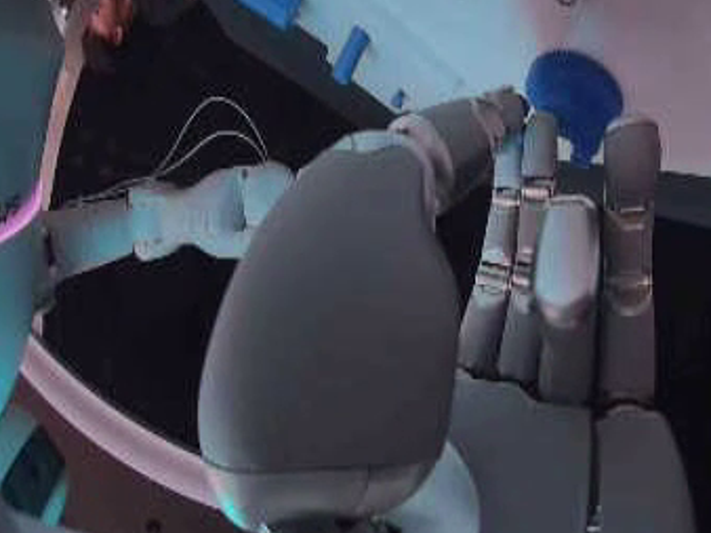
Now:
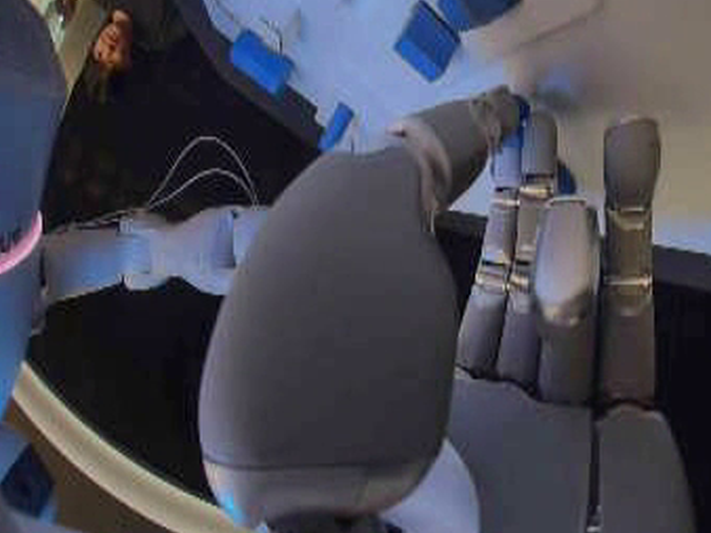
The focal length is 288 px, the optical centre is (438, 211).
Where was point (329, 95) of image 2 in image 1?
[342, 21]
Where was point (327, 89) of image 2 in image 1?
[340, 14]
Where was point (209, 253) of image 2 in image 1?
[219, 216]
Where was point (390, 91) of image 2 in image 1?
[411, 0]
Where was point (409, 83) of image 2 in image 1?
out of view
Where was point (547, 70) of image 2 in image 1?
out of view
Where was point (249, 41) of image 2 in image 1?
out of view
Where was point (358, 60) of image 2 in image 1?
out of view
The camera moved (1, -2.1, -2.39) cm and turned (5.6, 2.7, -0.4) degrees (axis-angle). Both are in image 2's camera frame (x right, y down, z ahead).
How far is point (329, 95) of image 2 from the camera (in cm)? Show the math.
Match in image 1: (342, 21)
Lens distortion: too large to triangulate
Estimated depth ≈ 25.6 cm
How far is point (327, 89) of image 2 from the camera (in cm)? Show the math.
Match in image 1: (340, 14)
Lens distortion: too large to triangulate
Estimated depth ≈ 24.8 cm
